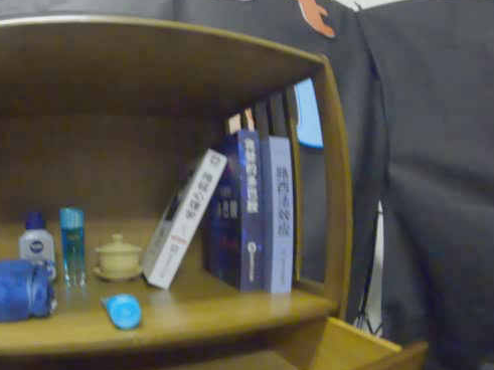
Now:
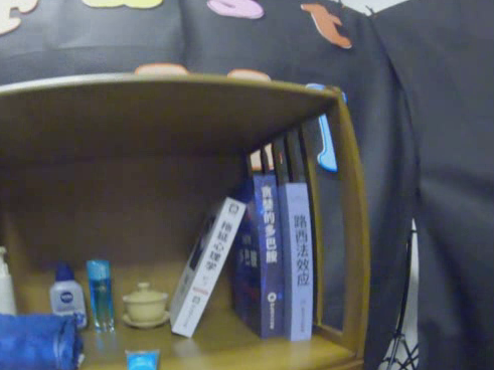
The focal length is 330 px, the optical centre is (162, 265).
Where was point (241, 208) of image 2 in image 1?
[223, 161]
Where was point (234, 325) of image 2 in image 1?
[210, 281]
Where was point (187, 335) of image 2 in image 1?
[163, 286]
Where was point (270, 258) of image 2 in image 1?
[251, 208]
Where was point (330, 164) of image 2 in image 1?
[306, 136]
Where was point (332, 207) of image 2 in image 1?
[310, 173]
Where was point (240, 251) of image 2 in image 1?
[219, 204]
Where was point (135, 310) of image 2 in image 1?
[108, 261]
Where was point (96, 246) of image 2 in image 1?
[68, 200]
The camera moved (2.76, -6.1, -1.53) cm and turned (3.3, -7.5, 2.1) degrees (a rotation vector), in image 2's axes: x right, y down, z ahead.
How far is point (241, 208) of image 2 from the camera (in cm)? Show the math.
In image 1: (223, 161)
Lens distortion: too large to triangulate
Depth ≈ 50.0 cm
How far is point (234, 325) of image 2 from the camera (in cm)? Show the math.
In image 1: (210, 281)
Lens distortion: too large to triangulate
Depth ≈ 55.4 cm
